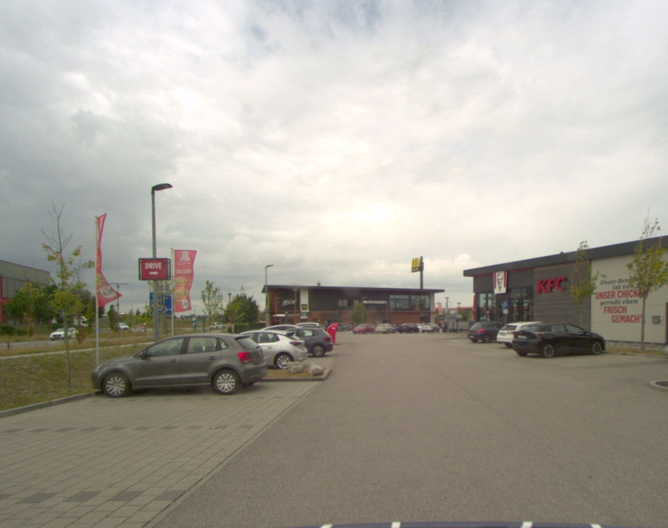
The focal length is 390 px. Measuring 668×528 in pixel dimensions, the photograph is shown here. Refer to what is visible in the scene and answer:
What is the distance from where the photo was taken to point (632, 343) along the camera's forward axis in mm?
19842

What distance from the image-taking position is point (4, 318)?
239ft

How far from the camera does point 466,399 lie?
786 centimetres

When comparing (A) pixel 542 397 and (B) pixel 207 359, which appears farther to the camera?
(B) pixel 207 359

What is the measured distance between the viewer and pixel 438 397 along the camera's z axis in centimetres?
813

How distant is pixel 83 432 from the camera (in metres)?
6.89

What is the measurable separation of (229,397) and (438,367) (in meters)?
7.72

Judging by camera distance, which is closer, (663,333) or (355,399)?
(355,399)

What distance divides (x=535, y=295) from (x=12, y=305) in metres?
68.7

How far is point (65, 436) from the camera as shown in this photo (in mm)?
6578

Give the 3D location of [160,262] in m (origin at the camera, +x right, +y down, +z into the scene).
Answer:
(-5.02, 0.07, 12.86)

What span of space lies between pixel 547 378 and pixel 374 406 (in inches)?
228

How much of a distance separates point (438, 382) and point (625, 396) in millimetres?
4577

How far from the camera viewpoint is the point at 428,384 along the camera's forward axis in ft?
32.8

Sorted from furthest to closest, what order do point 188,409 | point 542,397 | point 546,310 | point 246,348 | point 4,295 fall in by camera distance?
point 4,295, point 546,310, point 246,348, point 188,409, point 542,397

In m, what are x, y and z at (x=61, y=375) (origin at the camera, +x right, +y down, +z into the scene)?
(-11.60, 5.01, 18.57)

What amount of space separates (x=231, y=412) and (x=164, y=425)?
1.19 meters

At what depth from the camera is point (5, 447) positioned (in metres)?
6.22

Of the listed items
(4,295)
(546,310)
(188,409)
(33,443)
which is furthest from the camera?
(4,295)

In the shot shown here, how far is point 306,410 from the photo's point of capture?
25.1 ft

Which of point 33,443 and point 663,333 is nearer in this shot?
point 33,443

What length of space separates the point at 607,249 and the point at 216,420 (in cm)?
2434

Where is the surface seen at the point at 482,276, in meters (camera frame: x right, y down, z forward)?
(14.48, 1.08, 35.76)
